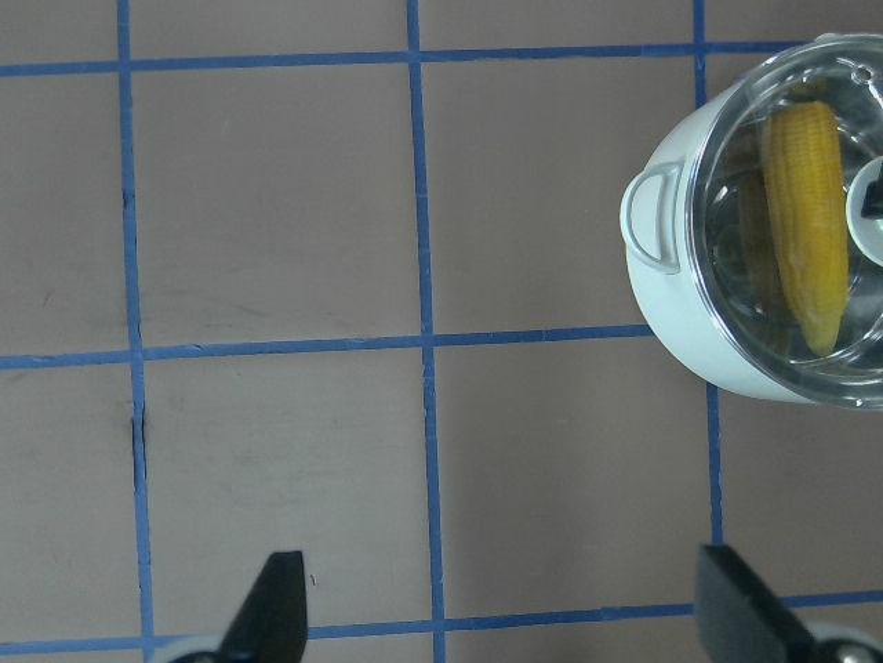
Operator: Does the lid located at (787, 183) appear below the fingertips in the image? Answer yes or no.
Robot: No
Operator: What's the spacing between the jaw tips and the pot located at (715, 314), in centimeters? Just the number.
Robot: 30.9
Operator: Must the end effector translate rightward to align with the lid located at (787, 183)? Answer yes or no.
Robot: Yes
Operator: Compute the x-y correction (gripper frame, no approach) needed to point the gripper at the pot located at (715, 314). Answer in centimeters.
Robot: right by 16.3 and up by 4.3
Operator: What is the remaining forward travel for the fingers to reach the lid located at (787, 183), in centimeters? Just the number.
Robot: 31.4
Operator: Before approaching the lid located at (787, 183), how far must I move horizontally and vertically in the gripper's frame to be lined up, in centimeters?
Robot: right by 23.4 and up by 13.4
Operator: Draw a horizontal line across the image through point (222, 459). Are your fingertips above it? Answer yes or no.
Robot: No
